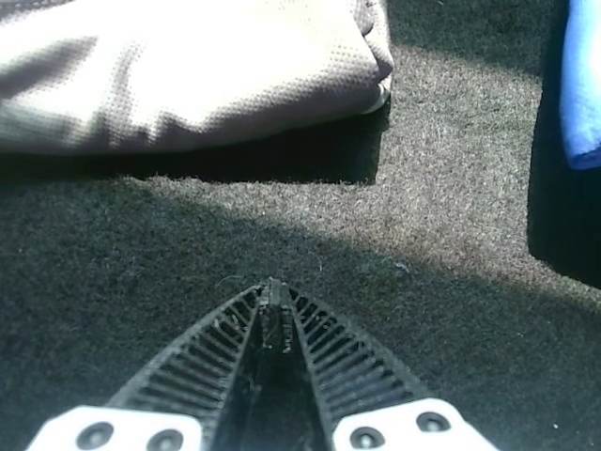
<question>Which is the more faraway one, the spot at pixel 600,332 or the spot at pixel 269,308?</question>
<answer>spot at pixel 600,332</answer>
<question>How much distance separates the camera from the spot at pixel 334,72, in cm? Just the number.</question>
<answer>13.0</answer>
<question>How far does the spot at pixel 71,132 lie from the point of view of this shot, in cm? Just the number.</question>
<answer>14.0</answer>
